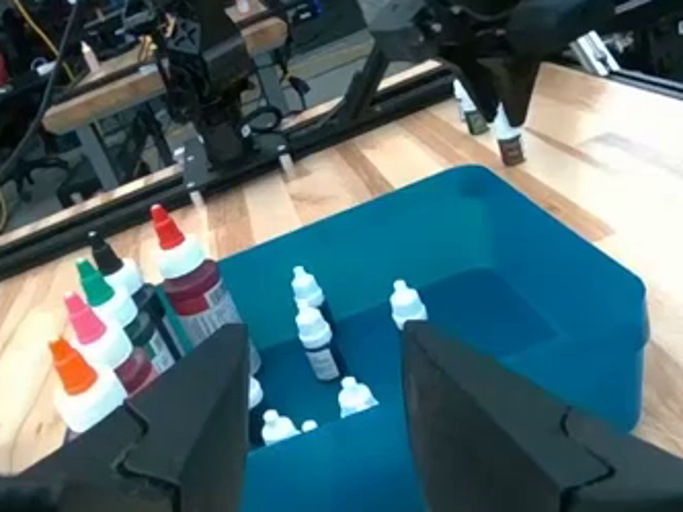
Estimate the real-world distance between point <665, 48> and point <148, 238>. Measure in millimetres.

589 millimetres

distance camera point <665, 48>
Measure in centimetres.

74.2 centimetres

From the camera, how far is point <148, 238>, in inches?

27.1 inches

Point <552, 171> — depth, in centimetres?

52.8 centimetres

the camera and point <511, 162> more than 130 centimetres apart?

no

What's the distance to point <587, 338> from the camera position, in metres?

0.263 metres

